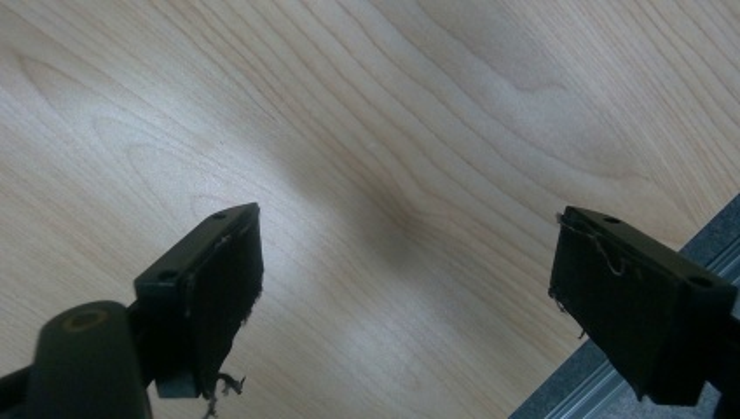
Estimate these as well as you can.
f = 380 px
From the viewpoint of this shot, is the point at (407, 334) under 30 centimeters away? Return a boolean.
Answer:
true
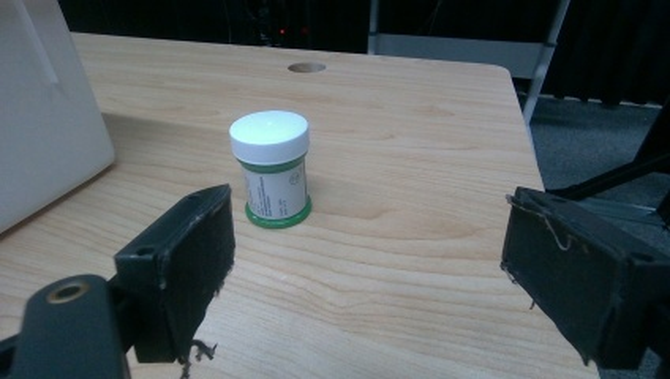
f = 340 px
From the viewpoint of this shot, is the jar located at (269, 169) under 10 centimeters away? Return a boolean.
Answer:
false
